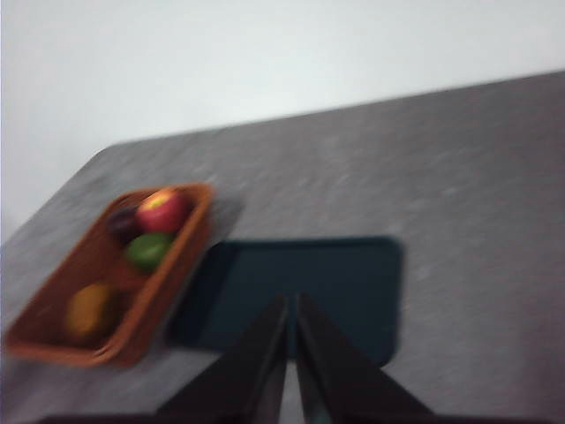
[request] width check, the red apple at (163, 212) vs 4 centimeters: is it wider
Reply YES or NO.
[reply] YES
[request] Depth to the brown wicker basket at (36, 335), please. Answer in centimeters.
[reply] 50 centimeters
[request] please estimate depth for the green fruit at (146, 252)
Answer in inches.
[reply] 20 inches
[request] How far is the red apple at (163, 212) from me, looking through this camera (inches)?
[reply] 21 inches
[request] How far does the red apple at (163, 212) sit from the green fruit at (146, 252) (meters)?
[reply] 0.06 meters
